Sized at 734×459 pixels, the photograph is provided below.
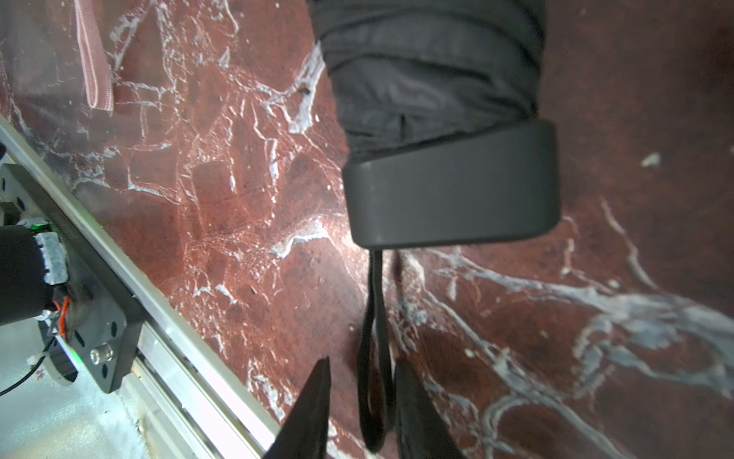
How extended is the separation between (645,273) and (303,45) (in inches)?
5.06

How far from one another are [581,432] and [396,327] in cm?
6.0

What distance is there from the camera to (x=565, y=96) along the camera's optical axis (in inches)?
2.75

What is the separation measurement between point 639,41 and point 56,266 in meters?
0.31

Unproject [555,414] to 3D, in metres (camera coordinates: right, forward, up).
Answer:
(0.059, 0.078, -0.054)

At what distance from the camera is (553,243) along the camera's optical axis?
0.07 m

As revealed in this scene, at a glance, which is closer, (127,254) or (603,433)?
(603,433)

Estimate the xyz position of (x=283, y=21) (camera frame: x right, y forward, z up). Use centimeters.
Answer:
(-3.1, 10.4, 7.7)

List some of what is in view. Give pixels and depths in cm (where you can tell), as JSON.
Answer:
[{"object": "worktop", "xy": [237, 190], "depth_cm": 12.3}, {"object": "black umbrella", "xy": [433, 78]}]

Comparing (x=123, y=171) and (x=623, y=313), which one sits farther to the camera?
(x=123, y=171)

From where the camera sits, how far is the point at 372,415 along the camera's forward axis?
4.11 inches

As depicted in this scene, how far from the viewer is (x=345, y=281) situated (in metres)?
0.10

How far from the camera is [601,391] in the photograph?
0.07 meters

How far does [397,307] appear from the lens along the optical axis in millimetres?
96

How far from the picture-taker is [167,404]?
6.47 inches

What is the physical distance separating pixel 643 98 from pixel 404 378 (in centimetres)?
9.5

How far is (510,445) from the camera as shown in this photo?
0.09 m
